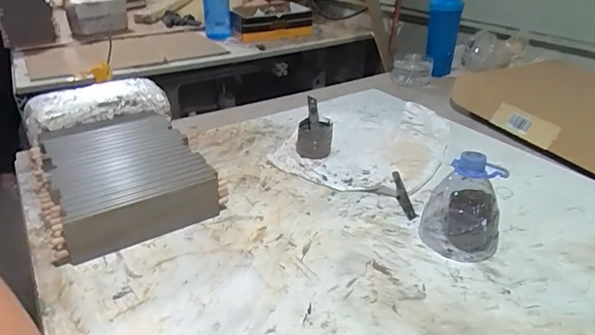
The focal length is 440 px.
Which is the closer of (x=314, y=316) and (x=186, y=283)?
(x=314, y=316)

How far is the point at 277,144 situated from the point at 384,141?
21.8 cm

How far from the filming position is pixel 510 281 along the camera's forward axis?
1.785 ft

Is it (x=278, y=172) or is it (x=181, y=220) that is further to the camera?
(x=278, y=172)

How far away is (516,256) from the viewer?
58.6 cm

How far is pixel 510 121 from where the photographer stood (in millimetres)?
887

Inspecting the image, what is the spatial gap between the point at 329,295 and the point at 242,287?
0.349ft

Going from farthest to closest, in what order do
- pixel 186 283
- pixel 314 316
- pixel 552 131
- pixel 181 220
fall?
pixel 552 131 > pixel 181 220 > pixel 186 283 > pixel 314 316

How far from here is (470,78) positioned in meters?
1.035

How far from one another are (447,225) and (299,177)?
0.283 m

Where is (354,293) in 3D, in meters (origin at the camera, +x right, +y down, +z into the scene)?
(0.069, 0.152, 0.530)

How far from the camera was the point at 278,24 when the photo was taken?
1.955m

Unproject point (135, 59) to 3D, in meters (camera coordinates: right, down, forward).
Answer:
(-0.647, -0.430, 1.724)

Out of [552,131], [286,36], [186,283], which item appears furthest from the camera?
[286,36]

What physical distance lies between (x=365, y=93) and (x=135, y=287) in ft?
2.613

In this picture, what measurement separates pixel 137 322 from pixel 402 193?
433mm

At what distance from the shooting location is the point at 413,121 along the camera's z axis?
0.856 m

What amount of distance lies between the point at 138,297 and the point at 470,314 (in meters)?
0.386

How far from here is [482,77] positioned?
1.003 m

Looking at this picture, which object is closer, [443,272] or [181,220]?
[443,272]

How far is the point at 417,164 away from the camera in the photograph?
78.0 cm

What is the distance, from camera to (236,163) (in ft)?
2.761

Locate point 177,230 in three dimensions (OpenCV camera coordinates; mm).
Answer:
(-176, 92, 636)
